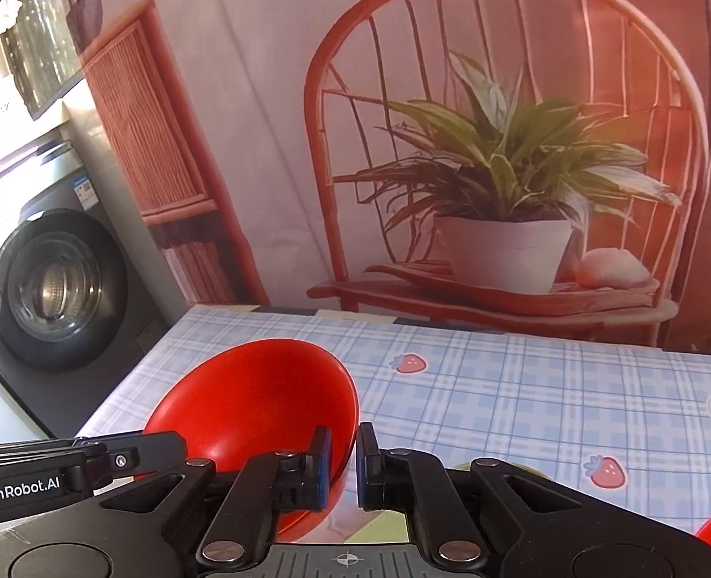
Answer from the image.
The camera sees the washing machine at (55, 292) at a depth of 1029mm.
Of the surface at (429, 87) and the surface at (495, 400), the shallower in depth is the surface at (495, 400).
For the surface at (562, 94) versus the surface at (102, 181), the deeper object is the surface at (102, 181).
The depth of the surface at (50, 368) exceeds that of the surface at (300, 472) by 850mm.
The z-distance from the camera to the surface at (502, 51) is 289mm.
